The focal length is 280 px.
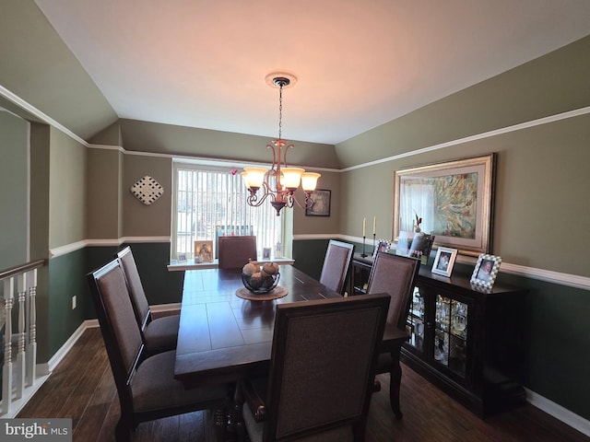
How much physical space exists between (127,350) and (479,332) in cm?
225

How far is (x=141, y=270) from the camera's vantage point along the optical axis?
3.66 m

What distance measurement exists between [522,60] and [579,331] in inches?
71.9

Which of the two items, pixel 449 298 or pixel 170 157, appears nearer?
pixel 449 298

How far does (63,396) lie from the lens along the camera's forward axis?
6.88 ft

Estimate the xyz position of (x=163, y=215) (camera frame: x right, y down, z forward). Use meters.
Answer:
(-1.72, -0.08, 3.72)

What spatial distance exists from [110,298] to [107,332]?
0.16 m

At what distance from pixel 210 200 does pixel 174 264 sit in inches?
41.7

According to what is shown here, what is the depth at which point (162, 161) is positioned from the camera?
371cm

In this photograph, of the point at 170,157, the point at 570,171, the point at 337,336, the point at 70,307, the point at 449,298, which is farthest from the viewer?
the point at 170,157

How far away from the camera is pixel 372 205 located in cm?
386

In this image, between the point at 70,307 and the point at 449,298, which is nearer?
the point at 449,298

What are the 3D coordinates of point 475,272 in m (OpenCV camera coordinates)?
(1.45, 0.41, 2.28)

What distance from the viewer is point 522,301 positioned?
2.13m

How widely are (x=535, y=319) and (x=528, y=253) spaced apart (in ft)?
1.60

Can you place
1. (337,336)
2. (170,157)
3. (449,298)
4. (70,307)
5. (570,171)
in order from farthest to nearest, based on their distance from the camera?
(170,157) → (70,307) → (449,298) → (570,171) → (337,336)

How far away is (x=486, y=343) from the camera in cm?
201

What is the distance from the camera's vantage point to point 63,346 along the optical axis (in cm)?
266

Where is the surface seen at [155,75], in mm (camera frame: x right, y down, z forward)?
(-1094, -1145, 2225)

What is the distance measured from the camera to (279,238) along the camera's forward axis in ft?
15.4

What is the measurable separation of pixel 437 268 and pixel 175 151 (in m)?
3.39

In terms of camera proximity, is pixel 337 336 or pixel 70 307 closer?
pixel 337 336

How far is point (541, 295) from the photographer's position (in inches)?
81.0
